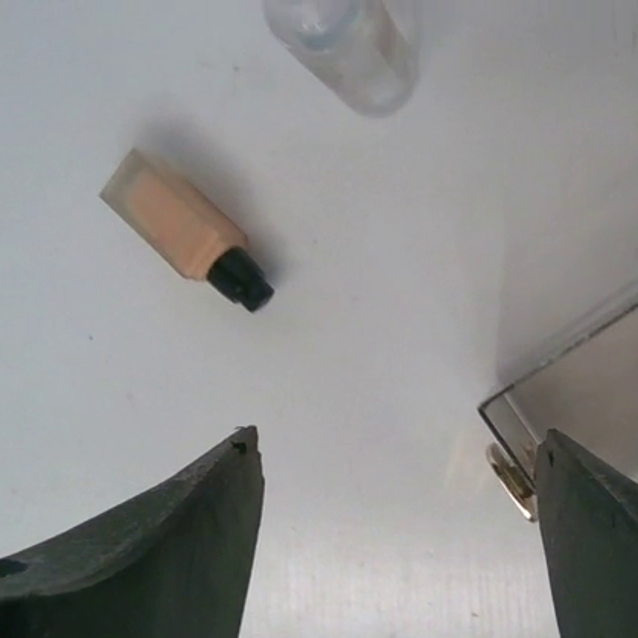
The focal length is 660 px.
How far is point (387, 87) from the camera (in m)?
0.29
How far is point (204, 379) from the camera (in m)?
0.36
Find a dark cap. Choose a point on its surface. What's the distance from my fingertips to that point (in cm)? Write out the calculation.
Where the fingertips would meet: at (399, 440), depth ≈ 14.9 cm
Dark cap: at (236, 277), depth ≈ 32.5 cm
Ahead = object depth - fingertip depth = 32.5 - 14.9 = 17.6 cm
Right of the fingertips ≈ -8.2 cm
Down from the fingertips ≈ -6.0 cm
Straight-line distance = sqrt(ahead^2 + right^2 + down^2) = sqrt(17.6^2 + (-8.2)^2 + (-6.0)^2) = 20.3 cm
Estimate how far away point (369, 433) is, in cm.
34.5
